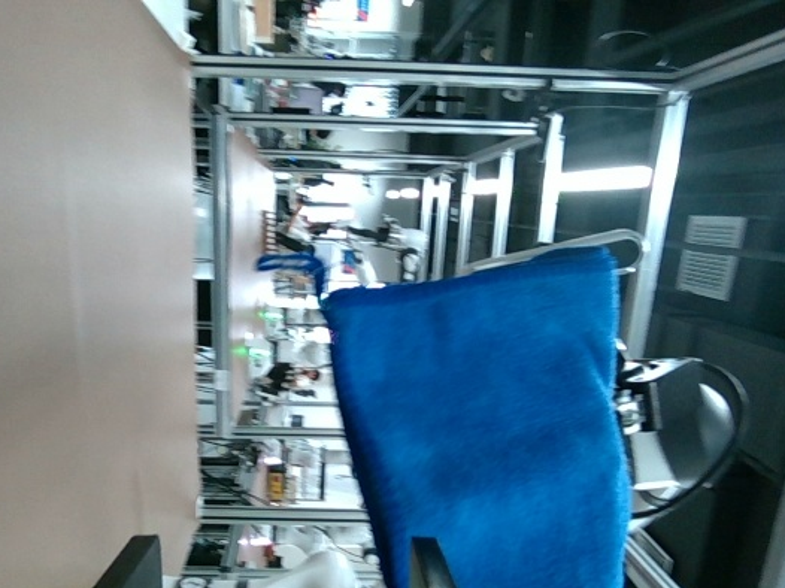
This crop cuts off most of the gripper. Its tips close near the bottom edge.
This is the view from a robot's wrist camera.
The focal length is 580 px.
Move the jaws to point at the towel at (476, 379): how far each way? 70 mm to the right, 51 mm up
Moving forward 100 mm along where it's aimed, does the hand stay short of the towel at (476, 379)? Nope
